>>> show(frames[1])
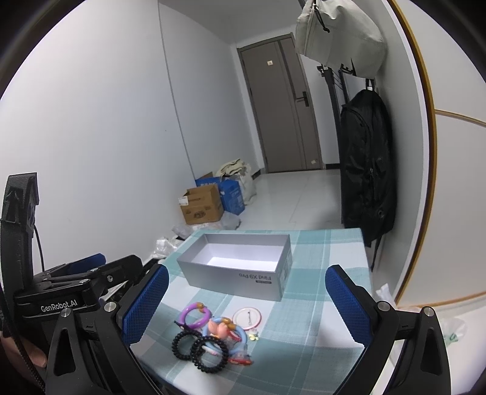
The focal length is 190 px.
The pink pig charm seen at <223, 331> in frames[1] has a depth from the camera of 0.204 metres.
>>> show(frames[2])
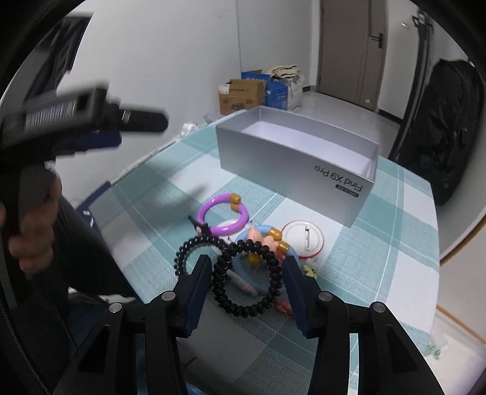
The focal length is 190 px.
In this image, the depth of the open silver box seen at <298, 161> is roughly 0.166 metres.
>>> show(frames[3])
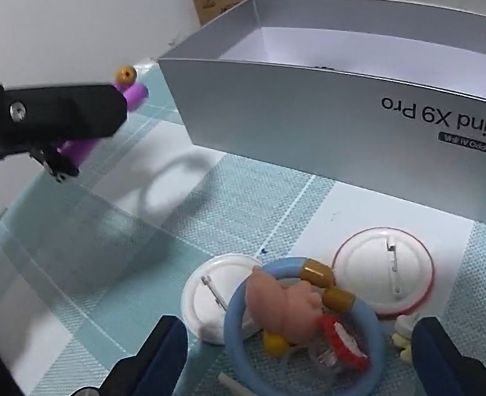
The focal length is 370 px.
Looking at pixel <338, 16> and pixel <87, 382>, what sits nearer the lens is pixel <87, 382>.
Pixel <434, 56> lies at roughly 0.186 metres from the camera.
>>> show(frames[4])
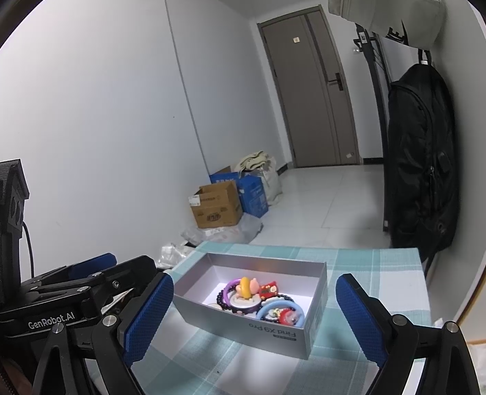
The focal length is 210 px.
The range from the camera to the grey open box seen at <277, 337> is 0.165 metres.
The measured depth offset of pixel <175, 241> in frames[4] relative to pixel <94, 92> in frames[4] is 0.435 metres.
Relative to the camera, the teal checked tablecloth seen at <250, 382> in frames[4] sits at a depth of 0.152 metres.
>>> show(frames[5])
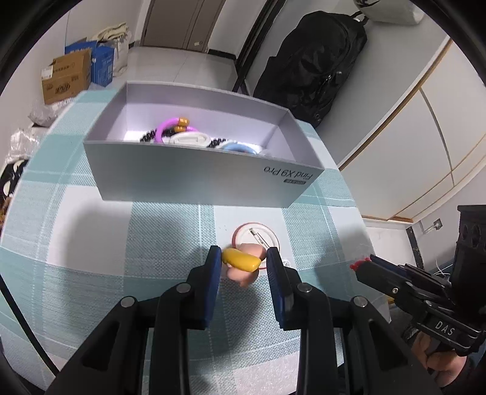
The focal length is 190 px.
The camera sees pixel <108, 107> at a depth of 0.100 metres.
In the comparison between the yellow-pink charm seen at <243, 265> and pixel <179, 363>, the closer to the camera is pixel <179, 363>.
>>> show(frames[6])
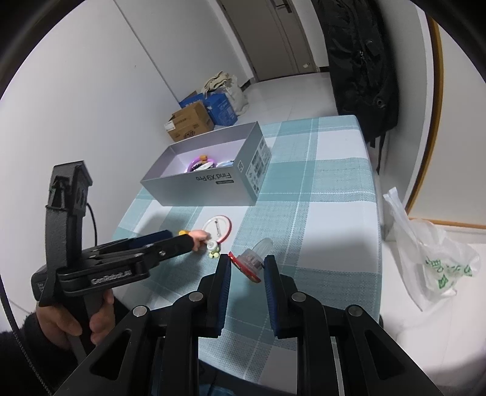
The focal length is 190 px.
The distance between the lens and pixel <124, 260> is 0.111 metres.
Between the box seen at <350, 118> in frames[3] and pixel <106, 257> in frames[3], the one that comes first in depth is the box seen at <350, 118> in frames[3].
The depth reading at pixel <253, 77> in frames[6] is 2.061 metres.
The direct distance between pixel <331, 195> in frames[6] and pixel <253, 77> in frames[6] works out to 2.592 metres.
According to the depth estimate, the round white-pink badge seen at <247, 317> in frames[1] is 0.237 metres from the camera.
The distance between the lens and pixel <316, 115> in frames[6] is 1.082 metres.
